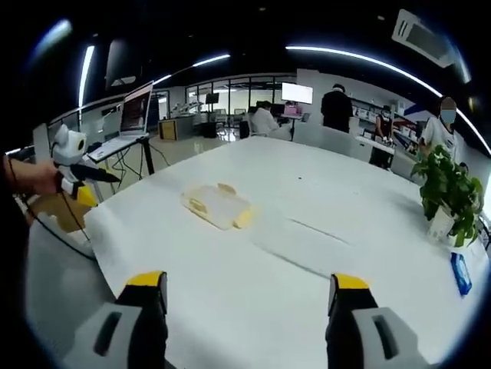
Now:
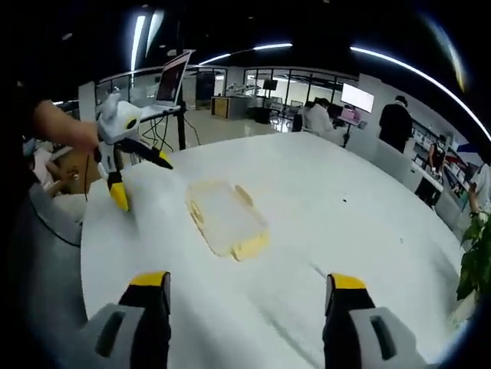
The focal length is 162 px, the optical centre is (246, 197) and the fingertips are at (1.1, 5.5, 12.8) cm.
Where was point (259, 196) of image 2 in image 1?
[237, 186]
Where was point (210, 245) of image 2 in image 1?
[216, 225]
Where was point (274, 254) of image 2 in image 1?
[262, 219]
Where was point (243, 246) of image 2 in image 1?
[240, 219]
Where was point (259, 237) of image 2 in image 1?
[248, 212]
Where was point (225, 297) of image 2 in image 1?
[242, 252]
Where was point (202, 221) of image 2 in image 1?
[205, 210]
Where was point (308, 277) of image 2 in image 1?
[293, 227]
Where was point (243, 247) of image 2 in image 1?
[240, 220]
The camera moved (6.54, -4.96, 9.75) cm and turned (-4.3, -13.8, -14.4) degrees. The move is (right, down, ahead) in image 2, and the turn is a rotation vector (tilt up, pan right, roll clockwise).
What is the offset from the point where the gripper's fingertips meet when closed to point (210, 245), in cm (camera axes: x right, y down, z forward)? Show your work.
Same point in image 1: (216, 225)
Lens distortion: small
Corrected for the turn = (216, 225) rotated by (4.3, 13.8, 14.4) degrees = (251, 209)
Parallax in x = 251 - 210 = 41 px
Pixels from centre = 251 - 246 = 5 px
Depth = (focal length * move right - pixels from centre * move ahead) / parallax = (162 * 6.54 - 5 * 9.75) / 41 = (1059.48 - 48.75) / 41 = 1010.73 / 41 = 24.7 cm
Right of the camera ≈ -5.8 cm
Down from the camera ≈ 7.7 cm
Offset = (right, down, depth) - fingertips = (-5.8, 7.7, 24.7) - (1.1, 5.5, 12.8) = (-6.9, 2.2, 11.9) cm
Between the fingers? no
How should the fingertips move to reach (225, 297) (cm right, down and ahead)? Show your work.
Same point in image 1: (242, 252)
Lens distortion: too large to triangulate
Depth ≈ 18.0 cm
Right of the camera ≈ -2.7 cm
Down from the camera ≈ 12.9 cm
Offset = (right, down, depth) - fingertips = (-2.7, 12.9, 18.0) - (1.1, 5.5, 12.8) = (-3.8, 7.4, 5.2) cm
Between the fingers? no
